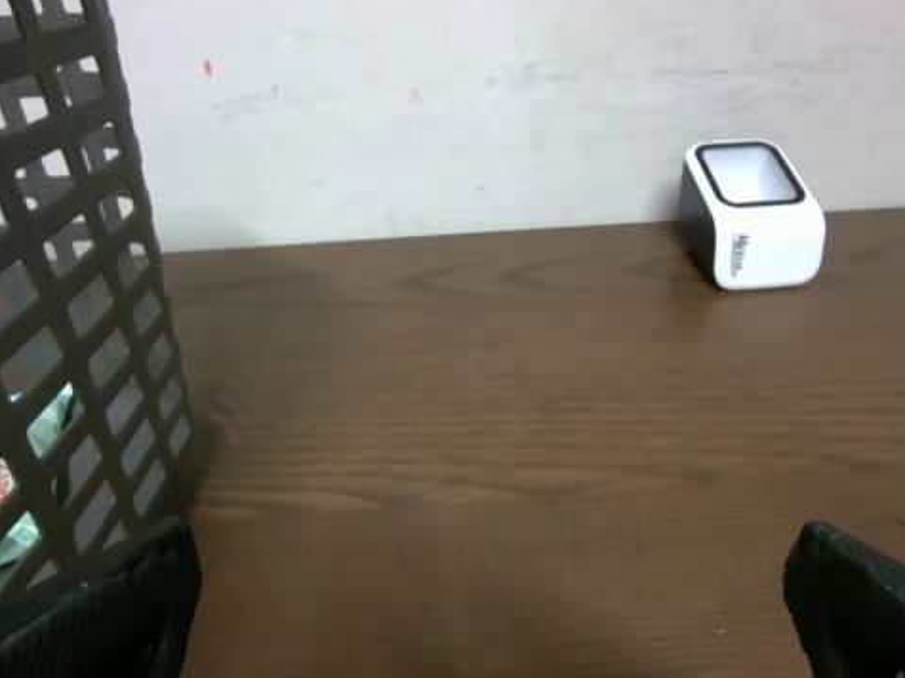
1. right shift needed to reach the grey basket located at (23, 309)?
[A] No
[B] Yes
A
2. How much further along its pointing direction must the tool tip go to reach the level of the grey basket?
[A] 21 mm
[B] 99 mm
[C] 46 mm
B
